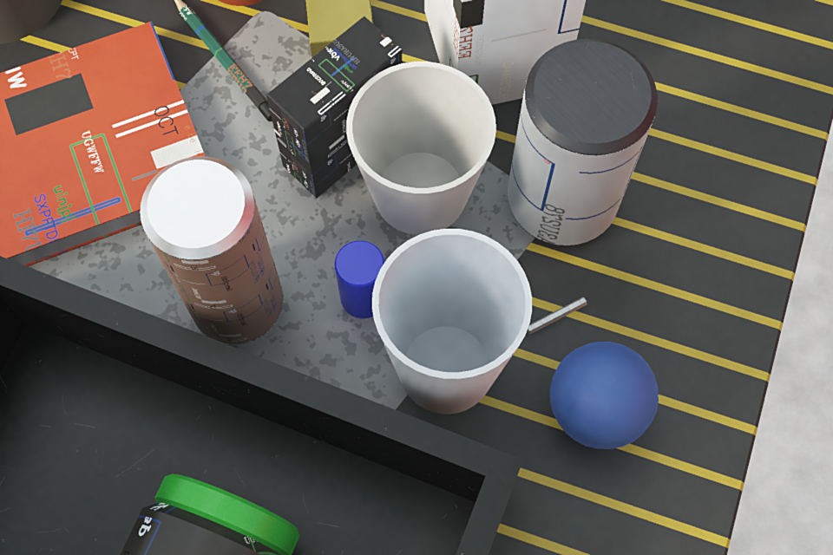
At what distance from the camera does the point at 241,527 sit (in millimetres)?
532

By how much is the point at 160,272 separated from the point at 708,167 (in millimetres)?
330

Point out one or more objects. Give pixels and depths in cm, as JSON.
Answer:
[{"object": "cylinder", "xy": [357, 277], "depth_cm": 60.2}, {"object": "cup", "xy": [421, 142], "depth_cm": 67.5}]

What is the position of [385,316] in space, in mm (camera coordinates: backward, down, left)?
(-562, 19, 15)

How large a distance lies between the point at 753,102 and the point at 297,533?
1.249 ft

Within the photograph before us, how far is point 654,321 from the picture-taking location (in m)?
0.65

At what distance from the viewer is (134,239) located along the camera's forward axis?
2.189 feet

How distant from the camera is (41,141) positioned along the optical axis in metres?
0.67

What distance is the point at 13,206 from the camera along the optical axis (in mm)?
654

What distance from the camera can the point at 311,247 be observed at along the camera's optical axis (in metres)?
0.67

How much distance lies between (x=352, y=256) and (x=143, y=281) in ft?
0.44

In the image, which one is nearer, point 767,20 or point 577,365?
point 577,365

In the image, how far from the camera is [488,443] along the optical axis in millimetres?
623

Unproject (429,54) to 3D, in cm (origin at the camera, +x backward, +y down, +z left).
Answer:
(-71.4, -14.0, -0.8)

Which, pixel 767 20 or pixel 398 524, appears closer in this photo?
pixel 398 524

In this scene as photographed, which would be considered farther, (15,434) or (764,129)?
(764,129)

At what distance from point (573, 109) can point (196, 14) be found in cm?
28.4

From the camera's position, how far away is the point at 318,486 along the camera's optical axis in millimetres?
612
